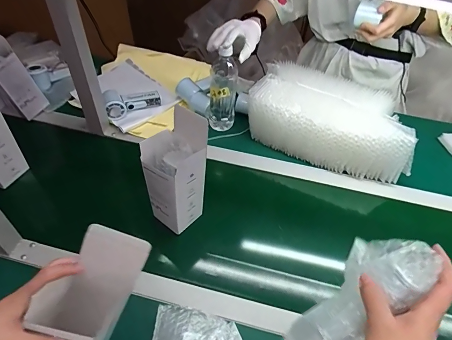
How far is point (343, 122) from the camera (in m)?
0.74
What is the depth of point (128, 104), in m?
0.83
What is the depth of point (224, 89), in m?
0.77
